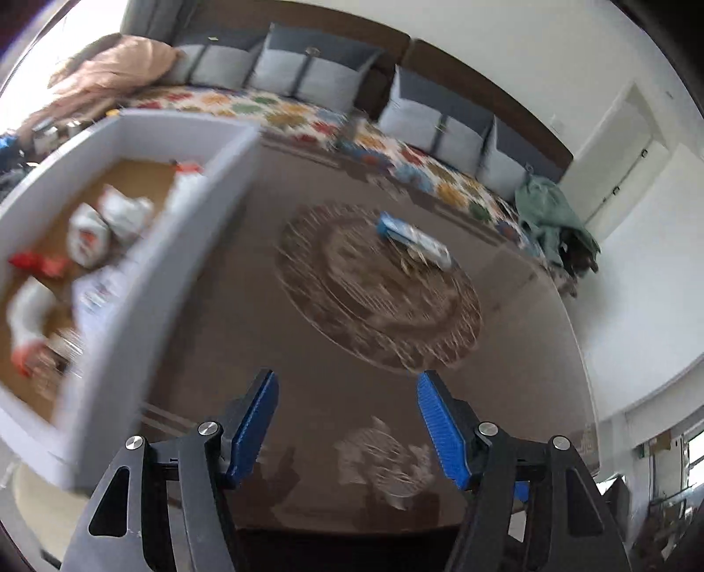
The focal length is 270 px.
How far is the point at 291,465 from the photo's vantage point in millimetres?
212

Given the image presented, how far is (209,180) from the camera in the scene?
0.234 metres

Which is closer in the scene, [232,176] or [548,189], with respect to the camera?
[232,176]

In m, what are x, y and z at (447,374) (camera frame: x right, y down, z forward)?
(0.137, 0.092, 0.335)

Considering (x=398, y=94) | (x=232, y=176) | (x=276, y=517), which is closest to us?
(x=276, y=517)

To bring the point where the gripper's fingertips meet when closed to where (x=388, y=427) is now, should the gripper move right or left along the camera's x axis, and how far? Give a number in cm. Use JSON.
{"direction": "right", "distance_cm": 4.7}

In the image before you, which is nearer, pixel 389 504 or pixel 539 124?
pixel 389 504

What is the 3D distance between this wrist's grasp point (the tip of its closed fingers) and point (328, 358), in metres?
0.161

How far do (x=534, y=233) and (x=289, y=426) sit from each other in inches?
53.97

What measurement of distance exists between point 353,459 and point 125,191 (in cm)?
49.5

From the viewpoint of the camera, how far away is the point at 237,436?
72mm

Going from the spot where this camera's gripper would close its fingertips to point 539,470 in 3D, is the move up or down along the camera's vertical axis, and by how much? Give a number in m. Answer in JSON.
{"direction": "down", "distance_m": 0.017}

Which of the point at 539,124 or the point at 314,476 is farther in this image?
the point at 539,124

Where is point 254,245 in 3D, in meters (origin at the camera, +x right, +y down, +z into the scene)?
(-0.118, -0.079, 0.339)

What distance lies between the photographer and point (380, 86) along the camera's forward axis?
105.9 centimetres

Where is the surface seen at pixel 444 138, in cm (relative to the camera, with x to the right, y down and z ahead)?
(48.8, -81.7, 108.0)

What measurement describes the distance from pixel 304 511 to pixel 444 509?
6.29 inches

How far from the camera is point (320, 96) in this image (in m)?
1.000

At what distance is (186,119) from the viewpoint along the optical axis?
309mm

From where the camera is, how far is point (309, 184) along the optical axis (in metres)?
0.468

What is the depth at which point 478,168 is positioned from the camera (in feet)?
3.978

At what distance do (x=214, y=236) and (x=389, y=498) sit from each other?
374mm

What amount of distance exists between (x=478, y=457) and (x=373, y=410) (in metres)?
0.218

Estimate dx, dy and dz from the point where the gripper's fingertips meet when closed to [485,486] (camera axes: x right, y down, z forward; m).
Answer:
(0.036, 0.011, -0.080)

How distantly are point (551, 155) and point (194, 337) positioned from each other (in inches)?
78.29

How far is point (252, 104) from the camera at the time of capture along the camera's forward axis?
2.733ft

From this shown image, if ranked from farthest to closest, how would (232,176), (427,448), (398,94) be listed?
(398,94)
(232,176)
(427,448)
